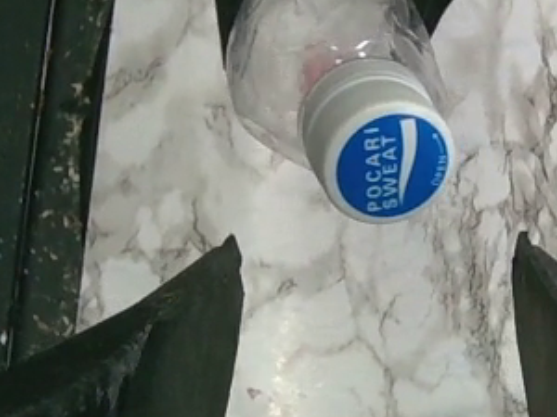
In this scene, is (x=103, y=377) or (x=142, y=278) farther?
(x=142, y=278)

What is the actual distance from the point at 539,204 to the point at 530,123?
0.06 meters

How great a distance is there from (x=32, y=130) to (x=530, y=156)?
327mm

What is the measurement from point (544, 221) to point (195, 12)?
11.00 inches

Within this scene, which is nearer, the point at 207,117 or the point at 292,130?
the point at 292,130

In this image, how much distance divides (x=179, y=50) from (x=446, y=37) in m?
0.18

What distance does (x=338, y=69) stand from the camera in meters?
0.17

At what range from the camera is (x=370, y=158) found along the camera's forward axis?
0.489 feet

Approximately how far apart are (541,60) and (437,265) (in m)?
0.17

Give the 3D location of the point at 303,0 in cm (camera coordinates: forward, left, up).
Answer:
(18.9, -0.7, 5.4)

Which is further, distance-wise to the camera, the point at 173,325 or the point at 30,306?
the point at 30,306

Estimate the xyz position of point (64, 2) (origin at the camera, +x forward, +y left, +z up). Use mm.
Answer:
(467, 130, 127)

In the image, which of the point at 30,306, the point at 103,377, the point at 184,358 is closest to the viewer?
the point at 103,377

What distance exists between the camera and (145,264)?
1.537 ft

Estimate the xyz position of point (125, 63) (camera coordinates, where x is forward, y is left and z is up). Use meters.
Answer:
(0.468, 0.093, 0.090)

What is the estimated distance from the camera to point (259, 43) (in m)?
0.20

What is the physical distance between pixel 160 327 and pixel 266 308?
0.38 metres

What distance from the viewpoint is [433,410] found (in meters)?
0.49

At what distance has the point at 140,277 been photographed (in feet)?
1.54

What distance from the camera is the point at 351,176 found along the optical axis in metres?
0.15

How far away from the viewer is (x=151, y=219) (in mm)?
469

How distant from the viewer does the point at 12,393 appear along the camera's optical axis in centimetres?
8.6

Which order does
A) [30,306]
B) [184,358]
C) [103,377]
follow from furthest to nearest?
1. [30,306]
2. [184,358]
3. [103,377]
